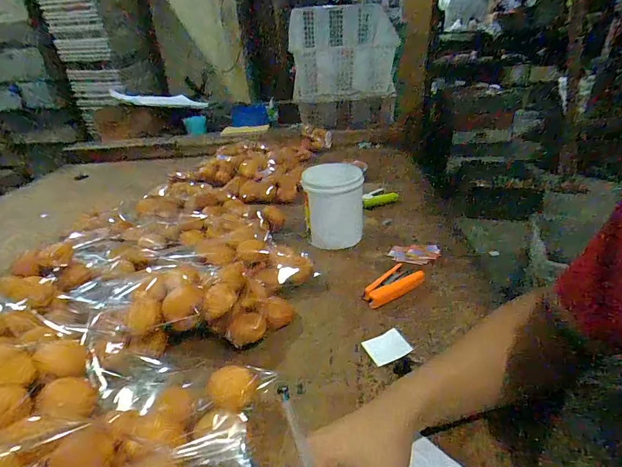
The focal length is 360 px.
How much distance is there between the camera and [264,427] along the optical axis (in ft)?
1.155

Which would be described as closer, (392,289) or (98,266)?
(392,289)

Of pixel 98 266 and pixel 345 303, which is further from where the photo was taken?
pixel 98 266

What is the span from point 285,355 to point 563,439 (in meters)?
0.287

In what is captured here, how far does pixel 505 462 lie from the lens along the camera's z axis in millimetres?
318

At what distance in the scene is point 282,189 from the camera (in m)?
0.871

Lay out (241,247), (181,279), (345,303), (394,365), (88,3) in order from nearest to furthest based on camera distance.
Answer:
(394,365) < (181,279) < (345,303) < (241,247) < (88,3)

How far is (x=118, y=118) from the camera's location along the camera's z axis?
1.392 metres

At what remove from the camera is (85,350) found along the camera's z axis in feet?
1.349

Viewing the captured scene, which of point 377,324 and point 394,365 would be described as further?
point 377,324

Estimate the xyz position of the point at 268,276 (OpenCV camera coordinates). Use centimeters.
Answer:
(-6.5, 6.6, 55.2)

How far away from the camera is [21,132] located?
4.204 feet

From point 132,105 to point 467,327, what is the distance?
143.2cm

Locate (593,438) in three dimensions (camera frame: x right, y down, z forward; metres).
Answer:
(0.250, 0.181, 0.311)

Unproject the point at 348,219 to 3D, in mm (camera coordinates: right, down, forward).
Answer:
(66, -25, 624)

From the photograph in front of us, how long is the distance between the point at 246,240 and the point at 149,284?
170 millimetres

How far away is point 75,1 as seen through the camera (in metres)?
2.073

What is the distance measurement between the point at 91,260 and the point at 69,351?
0.261m

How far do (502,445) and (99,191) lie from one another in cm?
139.8

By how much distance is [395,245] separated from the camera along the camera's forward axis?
0.656 m

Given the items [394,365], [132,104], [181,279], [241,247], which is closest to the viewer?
[394,365]

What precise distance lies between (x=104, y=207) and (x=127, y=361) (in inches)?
42.08

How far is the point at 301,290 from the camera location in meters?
0.539
